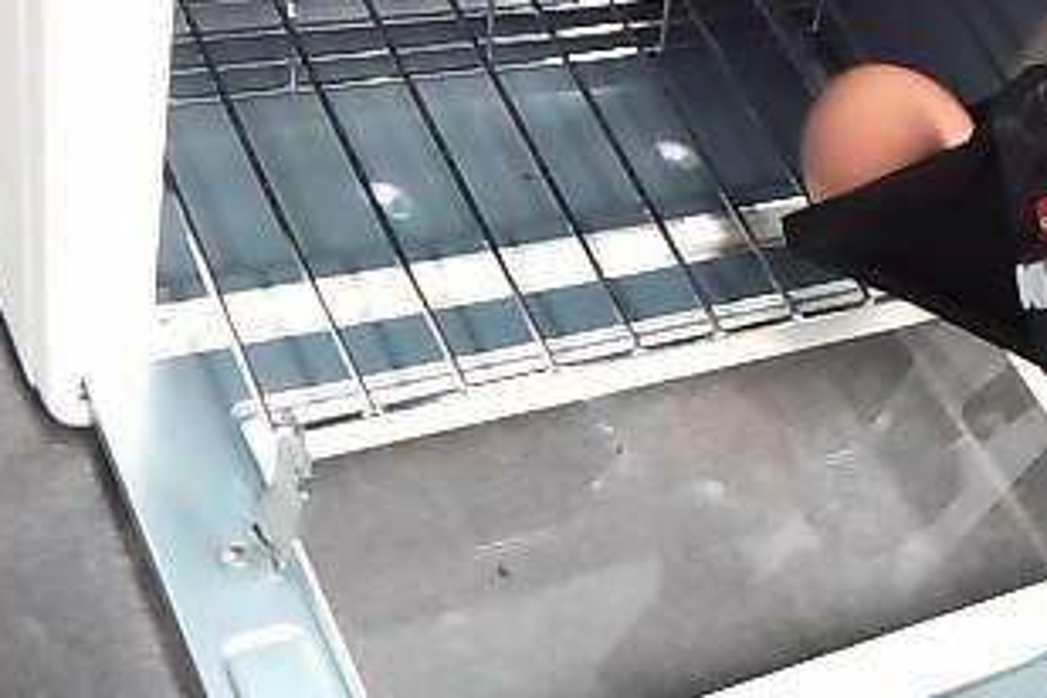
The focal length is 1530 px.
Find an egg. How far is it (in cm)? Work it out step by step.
Position in the image: (882, 120)
Endpoints: (801, 150), (948, 88)
Apparent span = sqrt((948 - 801)^2 + (150 - 88)^2) = 160 px
Physical span ≈ 4.3 cm
Depth = focal length * physical span / apparent span = 1530 * 4.3 / 160 = 41.1 cm
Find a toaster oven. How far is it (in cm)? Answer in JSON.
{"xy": [604, 547], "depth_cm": 43.4}
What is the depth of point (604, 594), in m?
0.426
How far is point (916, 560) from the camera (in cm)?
46.3
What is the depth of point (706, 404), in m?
0.472
